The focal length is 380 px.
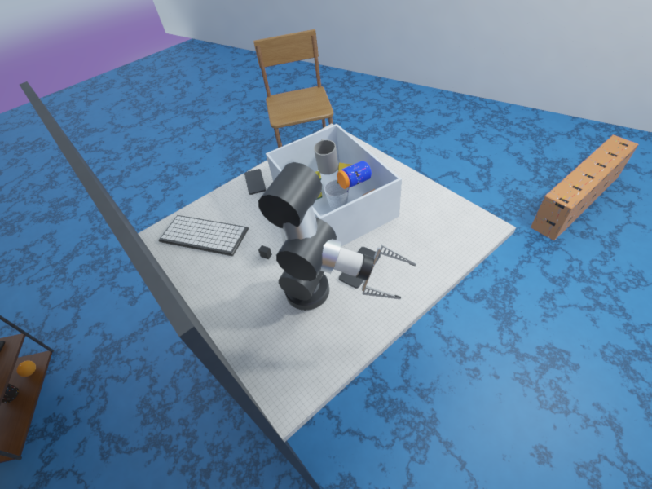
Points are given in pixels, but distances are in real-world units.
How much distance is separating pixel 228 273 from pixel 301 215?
53.4 centimetres

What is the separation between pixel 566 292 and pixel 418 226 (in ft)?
4.120

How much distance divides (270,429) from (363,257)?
41.8 centimetres

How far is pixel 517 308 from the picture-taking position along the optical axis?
197.8 cm

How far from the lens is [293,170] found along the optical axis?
0.816 meters

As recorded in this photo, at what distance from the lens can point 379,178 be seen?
1.303 m

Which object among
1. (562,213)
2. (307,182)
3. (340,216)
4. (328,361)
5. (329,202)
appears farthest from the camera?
(562,213)

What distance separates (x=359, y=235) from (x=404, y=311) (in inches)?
12.38

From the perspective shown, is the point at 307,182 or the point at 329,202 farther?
the point at 329,202

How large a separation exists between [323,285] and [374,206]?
1.004 ft

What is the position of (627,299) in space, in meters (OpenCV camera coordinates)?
(1.563, 0.286, 1.947)

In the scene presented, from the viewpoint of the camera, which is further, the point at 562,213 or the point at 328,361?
the point at 562,213

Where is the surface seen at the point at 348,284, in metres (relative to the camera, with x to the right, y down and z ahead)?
(0.069, 0.121, 1.147)

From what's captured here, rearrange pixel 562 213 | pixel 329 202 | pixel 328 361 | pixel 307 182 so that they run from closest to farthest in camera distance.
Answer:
pixel 307 182
pixel 328 361
pixel 329 202
pixel 562 213

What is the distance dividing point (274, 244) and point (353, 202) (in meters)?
0.328

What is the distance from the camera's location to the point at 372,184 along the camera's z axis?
137.6 centimetres

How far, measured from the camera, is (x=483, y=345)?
1869 mm

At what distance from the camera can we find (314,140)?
1.412 metres

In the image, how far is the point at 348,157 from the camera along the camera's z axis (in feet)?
4.767

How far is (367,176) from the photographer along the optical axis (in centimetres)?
125.5

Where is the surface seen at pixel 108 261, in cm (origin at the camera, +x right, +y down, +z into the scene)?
(-144.7, 11.1, 249.9)

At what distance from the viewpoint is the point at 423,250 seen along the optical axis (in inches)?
47.58
